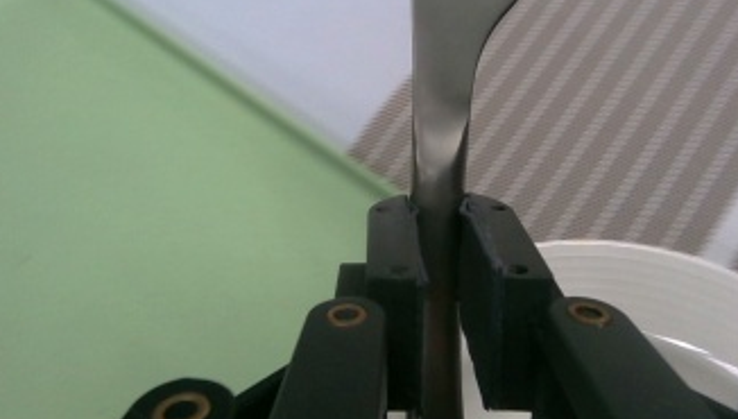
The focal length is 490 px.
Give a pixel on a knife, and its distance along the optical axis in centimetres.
column 453, row 62, 9.5 cm

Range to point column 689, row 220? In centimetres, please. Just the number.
19.5

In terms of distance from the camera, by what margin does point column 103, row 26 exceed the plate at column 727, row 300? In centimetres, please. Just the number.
15.6

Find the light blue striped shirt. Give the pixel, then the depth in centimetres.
Not in frame.

